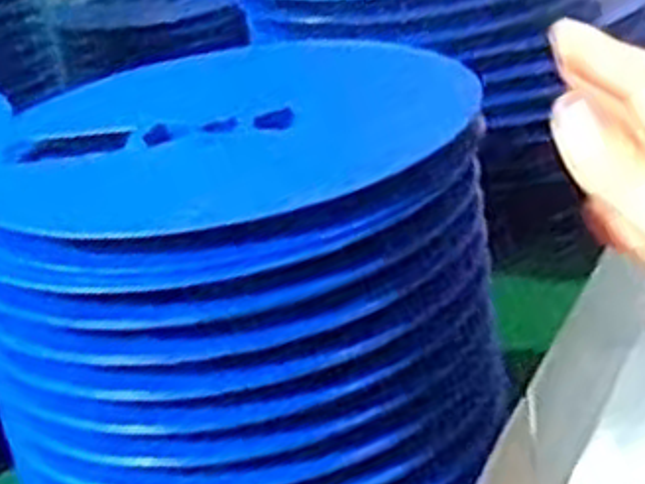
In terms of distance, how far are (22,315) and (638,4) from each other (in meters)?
0.365

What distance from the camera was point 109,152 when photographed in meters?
0.439

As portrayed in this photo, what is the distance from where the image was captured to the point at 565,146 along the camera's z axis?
36.4 cm

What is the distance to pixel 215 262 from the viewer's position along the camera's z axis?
39.9 centimetres

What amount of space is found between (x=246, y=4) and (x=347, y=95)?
0.698 ft

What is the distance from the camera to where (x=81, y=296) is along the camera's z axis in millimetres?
400

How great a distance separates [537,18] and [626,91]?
0.241m

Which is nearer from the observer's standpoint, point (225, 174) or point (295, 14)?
point (225, 174)

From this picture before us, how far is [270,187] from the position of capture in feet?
1.334

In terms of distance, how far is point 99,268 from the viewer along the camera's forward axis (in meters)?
0.398

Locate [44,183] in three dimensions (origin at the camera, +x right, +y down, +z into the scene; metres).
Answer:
(-0.091, -0.019, 0.423)

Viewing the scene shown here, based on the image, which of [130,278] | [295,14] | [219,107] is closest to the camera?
[130,278]

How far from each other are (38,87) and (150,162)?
17.91 inches

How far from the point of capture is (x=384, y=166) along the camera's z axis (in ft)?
1.319

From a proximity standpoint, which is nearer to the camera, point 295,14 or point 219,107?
point 219,107

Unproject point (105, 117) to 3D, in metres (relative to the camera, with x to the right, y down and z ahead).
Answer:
(-0.079, -0.045, 0.470)

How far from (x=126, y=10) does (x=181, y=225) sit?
2.301 feet

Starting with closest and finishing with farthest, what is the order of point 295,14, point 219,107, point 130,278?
point 130,278, point 219,107, point 295,14

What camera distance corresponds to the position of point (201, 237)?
40.0 cm

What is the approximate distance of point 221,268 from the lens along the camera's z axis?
0.398m

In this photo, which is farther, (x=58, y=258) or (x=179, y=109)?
(x=179, y=109)

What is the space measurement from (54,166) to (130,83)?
0.078 meters

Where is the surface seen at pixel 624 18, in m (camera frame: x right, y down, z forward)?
(0.152, -0.112, 0.641)
